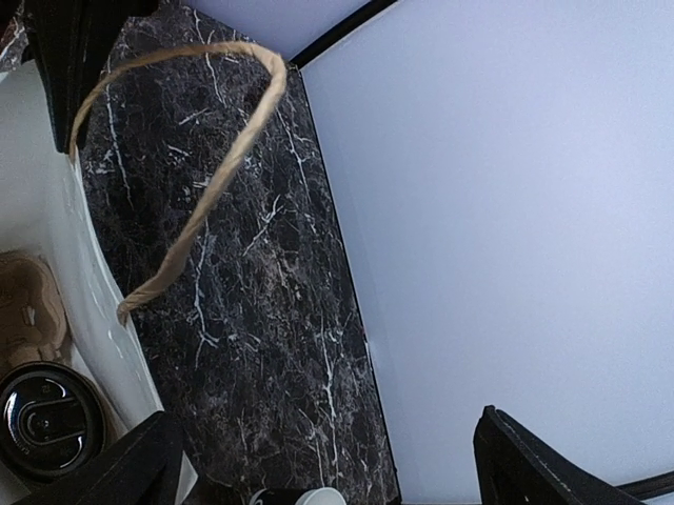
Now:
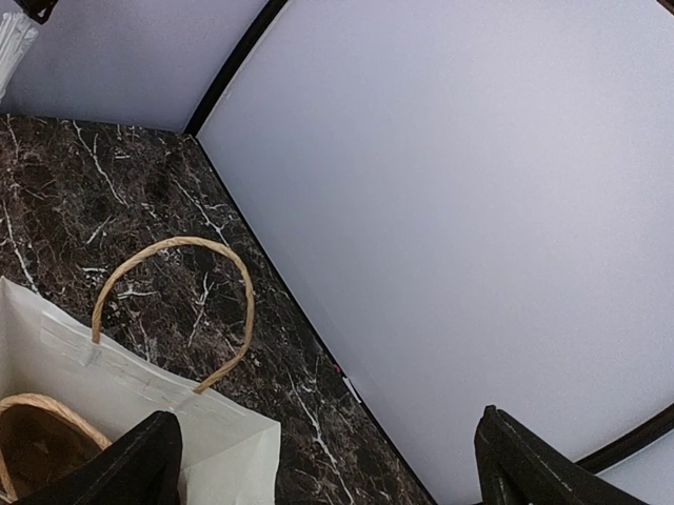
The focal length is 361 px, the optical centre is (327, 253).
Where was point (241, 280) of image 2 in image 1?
[307, 214]
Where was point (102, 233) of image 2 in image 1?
[195, 120]
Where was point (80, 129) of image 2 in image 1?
[199, 20]
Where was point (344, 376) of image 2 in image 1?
[366, 340]
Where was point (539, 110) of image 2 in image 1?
[632, 168]
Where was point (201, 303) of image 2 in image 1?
[266, 220]
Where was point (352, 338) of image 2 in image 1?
[387, 307]
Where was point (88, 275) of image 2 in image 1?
[172, 153]
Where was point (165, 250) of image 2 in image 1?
[248, 160]
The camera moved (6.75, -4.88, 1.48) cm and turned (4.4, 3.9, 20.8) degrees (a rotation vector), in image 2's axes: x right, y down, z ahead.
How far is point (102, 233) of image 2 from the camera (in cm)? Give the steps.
In image 1: (195, 120)
Lens distortion: too large to triangulate
Depth by eye ≈ 53.9 cm
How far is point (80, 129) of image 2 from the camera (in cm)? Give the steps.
In image 1: (199, 20)
Lens distortion: too large to triangulate
Depth by eye ≈ 64.2 cm
